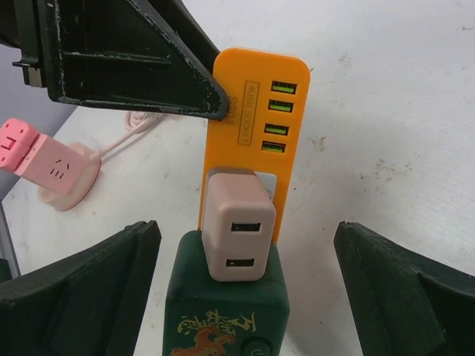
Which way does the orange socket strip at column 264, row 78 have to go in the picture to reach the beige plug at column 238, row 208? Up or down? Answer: down
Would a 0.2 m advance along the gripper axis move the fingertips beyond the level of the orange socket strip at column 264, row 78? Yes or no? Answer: yes
